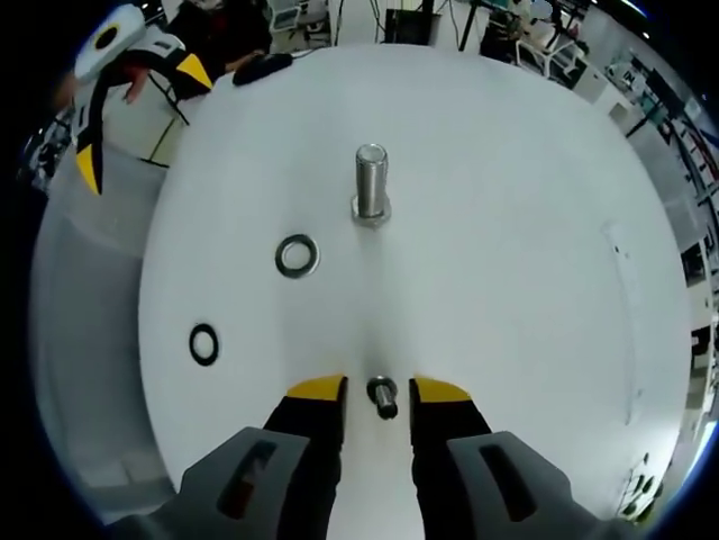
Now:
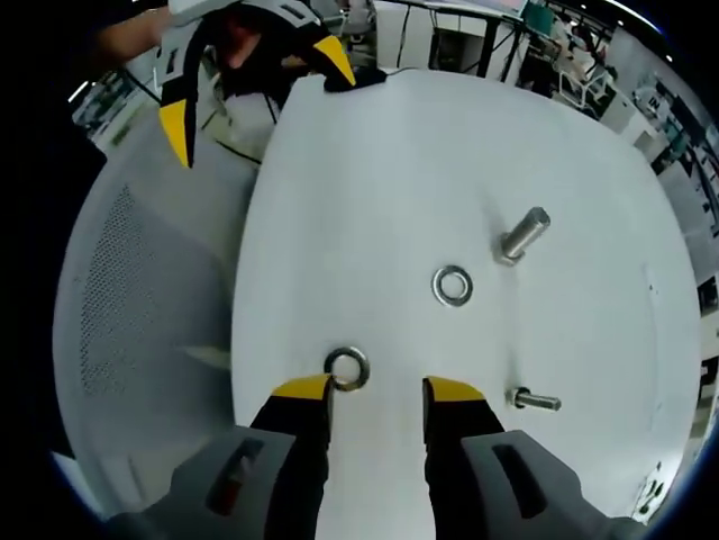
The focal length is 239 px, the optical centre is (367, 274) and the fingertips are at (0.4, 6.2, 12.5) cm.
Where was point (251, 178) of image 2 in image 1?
[160, 182]
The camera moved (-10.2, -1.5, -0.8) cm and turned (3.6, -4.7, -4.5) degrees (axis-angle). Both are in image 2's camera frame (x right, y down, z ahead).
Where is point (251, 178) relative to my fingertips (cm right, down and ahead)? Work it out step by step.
Same point in image 1: (160, 182)
Lens distortion: too large to triangulate
Depth ≈ 25.2 cm
Right of the camera ≈ -14.4 cm
Down from the camera ≈ -11.9 cm
Offset = (right, down, depth) − fingertips = (-14.4, -11.9, 25.2) − (0.4, 6.2, 12.5) = (-14.8, -18.1, 12.7) cm
Between the fingers? no
